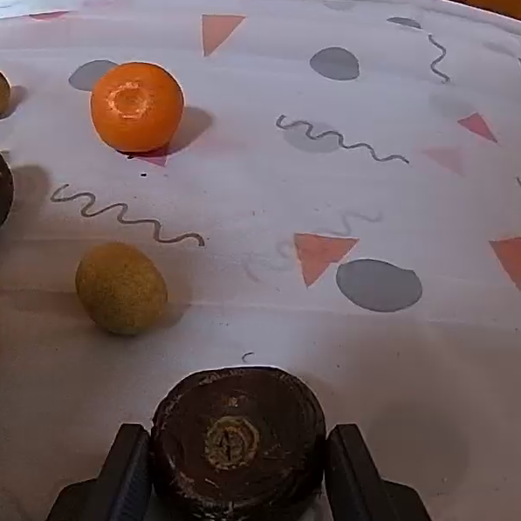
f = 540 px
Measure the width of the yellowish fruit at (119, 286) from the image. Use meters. around 0.025 m
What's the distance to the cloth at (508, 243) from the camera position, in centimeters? around 20.6 cm
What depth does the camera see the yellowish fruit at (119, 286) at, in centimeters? around 14.9 cm
